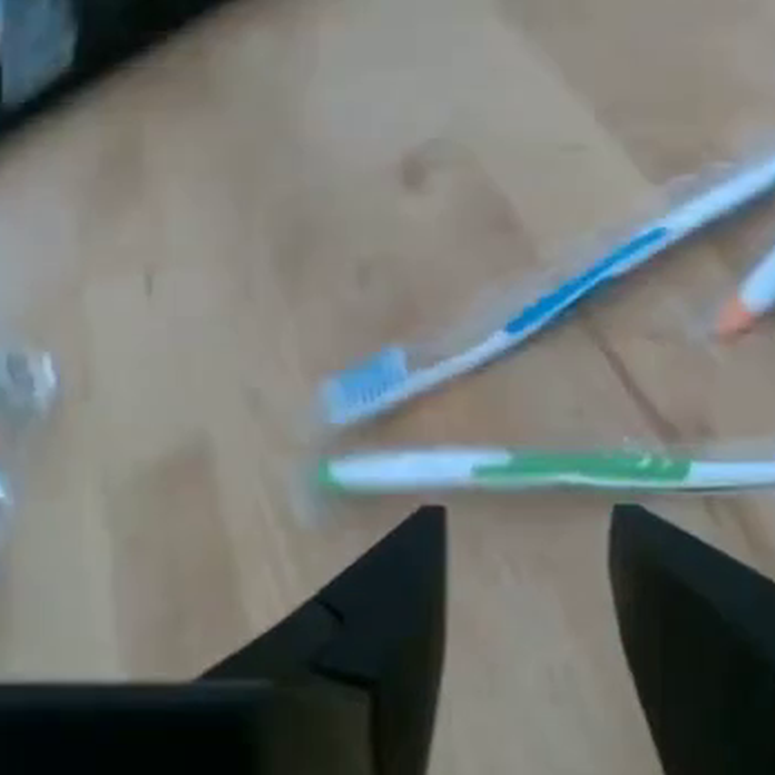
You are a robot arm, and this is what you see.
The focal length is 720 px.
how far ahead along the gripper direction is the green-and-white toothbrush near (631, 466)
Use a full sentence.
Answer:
To be level with the green-and-white toothbrush near (631, 466), the gripper must still advance 8.6 centimeters.
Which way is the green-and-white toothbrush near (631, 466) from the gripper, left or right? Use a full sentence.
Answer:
For alignment with the green-and-white toothbrush near (631, 466), the direction of travel is right.
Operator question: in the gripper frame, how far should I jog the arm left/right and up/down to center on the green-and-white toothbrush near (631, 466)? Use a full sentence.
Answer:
To center the green-and-white toothbrush near (631, 466) on the tool axis, the gripper moves 3.8 centimeters to the right and 2.9 centimeters down.
